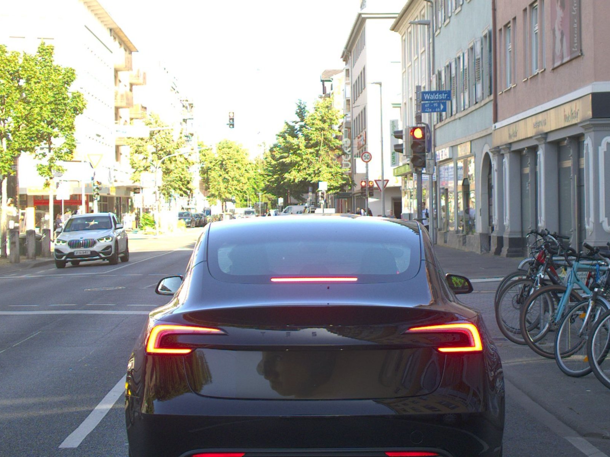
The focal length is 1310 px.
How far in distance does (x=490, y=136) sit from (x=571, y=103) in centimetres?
1300

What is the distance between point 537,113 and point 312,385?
29.3m

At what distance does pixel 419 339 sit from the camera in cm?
568

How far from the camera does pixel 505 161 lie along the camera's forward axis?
39136 millimetres

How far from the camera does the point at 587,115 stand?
28655 millimetres

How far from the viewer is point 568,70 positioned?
1218 inches

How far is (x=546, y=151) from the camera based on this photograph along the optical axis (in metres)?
35.0

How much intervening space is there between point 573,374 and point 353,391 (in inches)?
237

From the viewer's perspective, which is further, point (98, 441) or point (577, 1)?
point (577, 1)

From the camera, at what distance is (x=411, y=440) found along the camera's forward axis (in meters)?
5.74

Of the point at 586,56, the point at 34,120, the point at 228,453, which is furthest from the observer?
the point at 34,120

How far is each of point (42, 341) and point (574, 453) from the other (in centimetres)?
863

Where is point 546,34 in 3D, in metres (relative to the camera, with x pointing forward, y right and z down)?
(34.15, 6.33, -5.06)

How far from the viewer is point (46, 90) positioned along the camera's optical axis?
44509 mm

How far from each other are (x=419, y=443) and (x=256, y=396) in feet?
2.43

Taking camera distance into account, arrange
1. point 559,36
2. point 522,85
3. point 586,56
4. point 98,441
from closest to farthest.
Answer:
1. point 98,441
2. point 586,56
3. point 559,36
4. point 522,85

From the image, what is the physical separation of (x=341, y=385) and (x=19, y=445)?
336 centimetres

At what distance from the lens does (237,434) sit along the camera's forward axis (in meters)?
5.74

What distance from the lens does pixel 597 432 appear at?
8.66 meters

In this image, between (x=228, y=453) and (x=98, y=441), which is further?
(x=98, y=441)

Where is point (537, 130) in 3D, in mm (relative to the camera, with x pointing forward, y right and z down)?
(34514, 6143, -2578)

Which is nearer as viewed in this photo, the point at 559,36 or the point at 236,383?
the point at 236,383

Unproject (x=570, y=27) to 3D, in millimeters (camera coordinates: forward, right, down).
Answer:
(30392, 6190, -4650)
